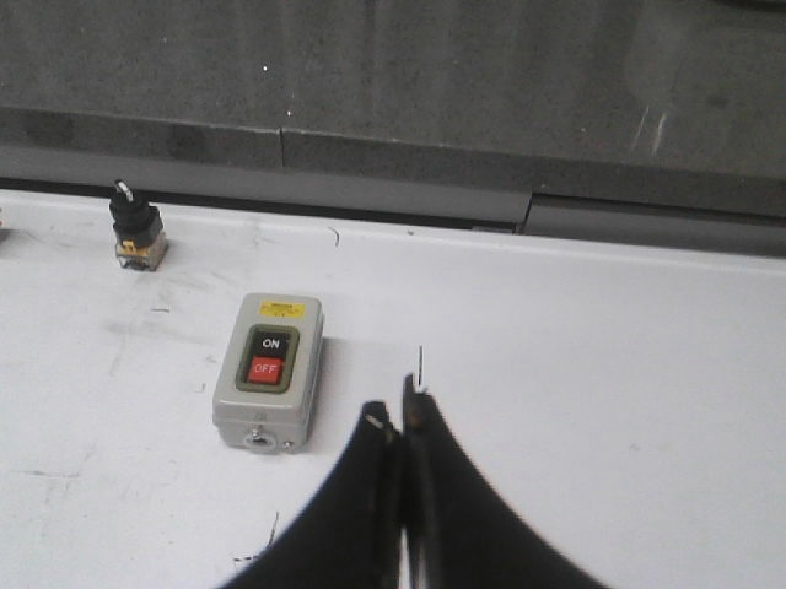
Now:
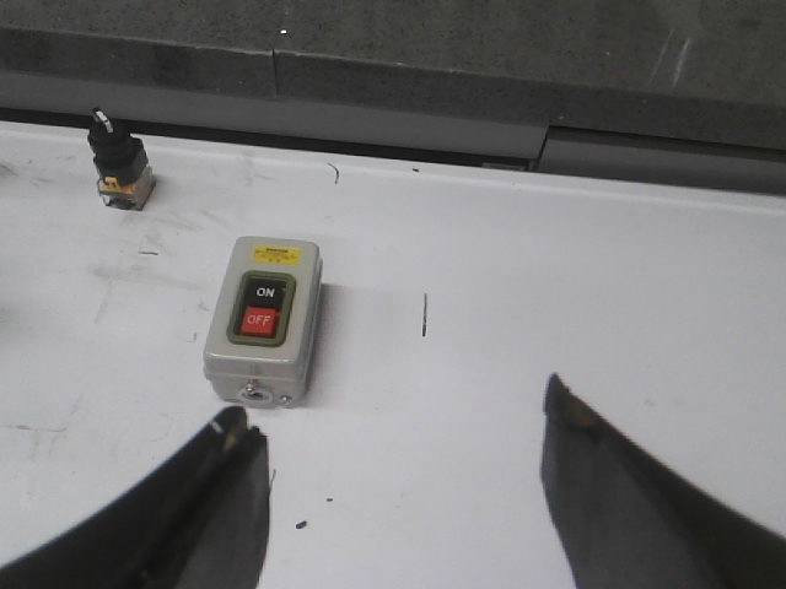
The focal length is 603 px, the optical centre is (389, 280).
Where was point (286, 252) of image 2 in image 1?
[291, 307]
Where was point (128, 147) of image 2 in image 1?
[145, 215]
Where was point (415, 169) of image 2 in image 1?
[410, 233]
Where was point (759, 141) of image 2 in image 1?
[725, 206]
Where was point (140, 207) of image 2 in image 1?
[154, 269]
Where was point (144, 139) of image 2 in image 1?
[160, 207]
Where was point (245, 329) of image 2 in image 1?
[251, 377]
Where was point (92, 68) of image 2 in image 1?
[116, 144]
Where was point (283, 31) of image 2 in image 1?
[289, 112]
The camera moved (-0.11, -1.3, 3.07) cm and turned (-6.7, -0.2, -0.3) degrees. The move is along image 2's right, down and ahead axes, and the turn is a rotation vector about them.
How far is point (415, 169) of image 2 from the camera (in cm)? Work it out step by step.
Same point in image 1: (410, 233)
Lens distortion: small
Corrected for the turn = (410, 233) rotated by (6.7, 0.2, 0.3) degrees = (413, 161)
Shift in y = 161 - 169 = -8 px, too small to triangulate
Depth by eye ≈ 52.3 cm
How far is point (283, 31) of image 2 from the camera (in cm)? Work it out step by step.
Same point in image 1: (289, 112)
Lens distortion: small
Corrected for the turn = (289, 112) rotated by (6.7, 0.2, 0.3) degrees = (288, 33)
Shift in x = 288 - 283 = 5 px, too small to triangulate
Depth by eye ≈ 47.1 cm
